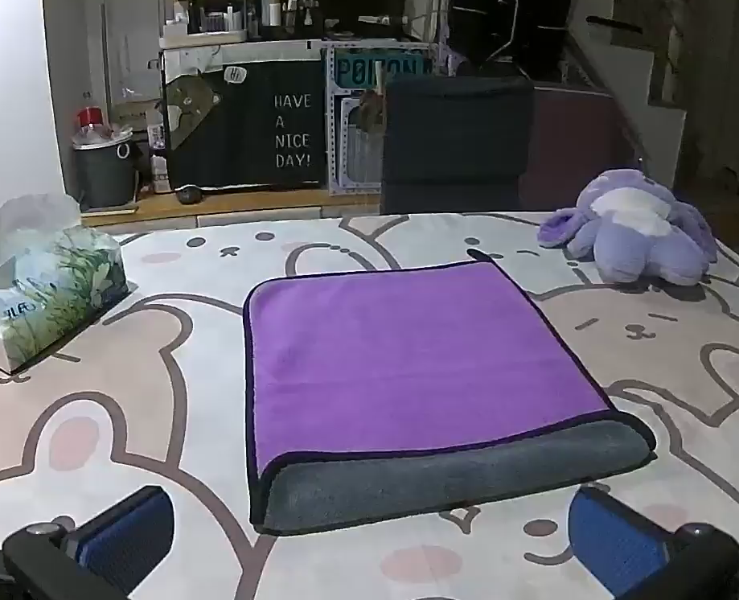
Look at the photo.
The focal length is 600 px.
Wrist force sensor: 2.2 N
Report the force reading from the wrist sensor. 2.2 N
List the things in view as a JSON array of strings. ["purple and grey cloth", "cartoon-print table cover", "tissue pack", "purple plush toy", "gripper fingers", "black board with white lettering", "dark bin", "stairs"]
Along the viewing direction, how far away is the point @ (457, 144)? Maybe 139.5 cm.
Distance of the purple towel @ (412, 365) from the lens? That's 51.2 cm.
Give me the range from the camera to the tissue pack @ (43, 289). It's 50.4 cm away.
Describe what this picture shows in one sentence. A purple and grey cloth with a dark border lies partly folded on a table with a cartoon-animal cover, between two blue-padded gripper fingers, with a tissue pack, a plush toy and a cluttered room behind.
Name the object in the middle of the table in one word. Towel
Could you check which is nearer to the camera, the bunny-print table @ (131, 433) or the purple plush toy @ (638, 236)? Going with the bunny-print table.
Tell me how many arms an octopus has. Eight arms
